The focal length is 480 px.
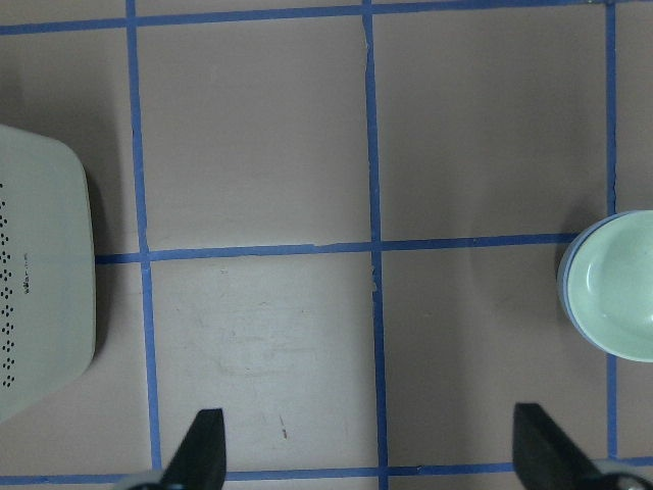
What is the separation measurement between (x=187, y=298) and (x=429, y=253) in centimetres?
25.4

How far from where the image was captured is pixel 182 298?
0.497m

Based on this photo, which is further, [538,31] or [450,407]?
[450,407]

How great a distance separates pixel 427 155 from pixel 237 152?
19.0cm

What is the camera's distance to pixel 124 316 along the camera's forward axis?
500mm

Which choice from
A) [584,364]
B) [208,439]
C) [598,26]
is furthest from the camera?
[584,364]

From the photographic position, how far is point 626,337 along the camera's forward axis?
0.469 m

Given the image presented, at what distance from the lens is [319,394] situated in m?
0.504

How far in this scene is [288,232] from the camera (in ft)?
1.600

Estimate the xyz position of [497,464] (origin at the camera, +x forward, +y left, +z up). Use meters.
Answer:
(0.504, -0.172, -0.234)

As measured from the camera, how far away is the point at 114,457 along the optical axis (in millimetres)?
517

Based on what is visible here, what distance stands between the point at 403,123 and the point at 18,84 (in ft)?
1.267

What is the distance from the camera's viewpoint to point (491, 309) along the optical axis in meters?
0.494

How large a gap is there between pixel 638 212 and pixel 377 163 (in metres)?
0.247

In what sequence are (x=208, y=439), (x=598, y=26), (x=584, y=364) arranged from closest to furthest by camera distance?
1. (x=208, y=439)
2. (x=598, y=26)
3. (x=584, y=364)

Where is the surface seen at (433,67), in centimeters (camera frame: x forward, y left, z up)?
(46.9, -9.6, 17.3)

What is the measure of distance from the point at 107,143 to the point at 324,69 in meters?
0.230

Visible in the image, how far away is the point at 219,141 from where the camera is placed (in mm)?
479

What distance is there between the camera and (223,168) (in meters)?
0.482

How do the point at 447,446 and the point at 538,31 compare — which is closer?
the point at 538,31

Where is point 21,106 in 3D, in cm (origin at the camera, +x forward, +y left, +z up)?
(47.7, 31.4, 13.8)

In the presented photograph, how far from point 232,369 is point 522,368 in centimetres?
30.6
